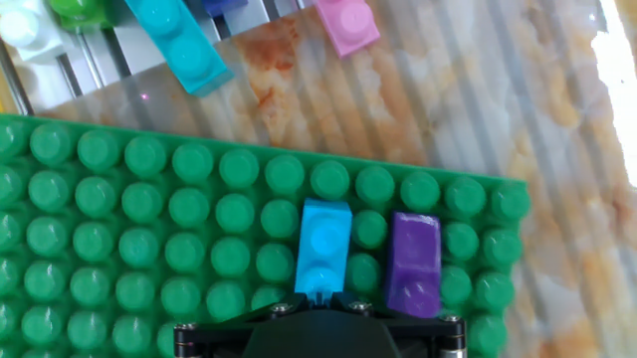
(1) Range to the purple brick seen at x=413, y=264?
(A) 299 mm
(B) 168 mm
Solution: (A)
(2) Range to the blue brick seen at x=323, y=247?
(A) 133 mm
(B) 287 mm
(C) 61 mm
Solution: (B)
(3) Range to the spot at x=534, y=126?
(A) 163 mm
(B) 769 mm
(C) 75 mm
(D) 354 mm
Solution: (D)
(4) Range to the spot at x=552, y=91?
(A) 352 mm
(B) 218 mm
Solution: (A)
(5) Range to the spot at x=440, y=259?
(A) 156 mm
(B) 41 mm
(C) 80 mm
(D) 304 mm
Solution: (D)
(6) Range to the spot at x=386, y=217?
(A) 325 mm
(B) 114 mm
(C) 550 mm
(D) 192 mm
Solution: (A)
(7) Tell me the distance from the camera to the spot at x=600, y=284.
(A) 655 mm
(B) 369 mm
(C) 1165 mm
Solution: (B)
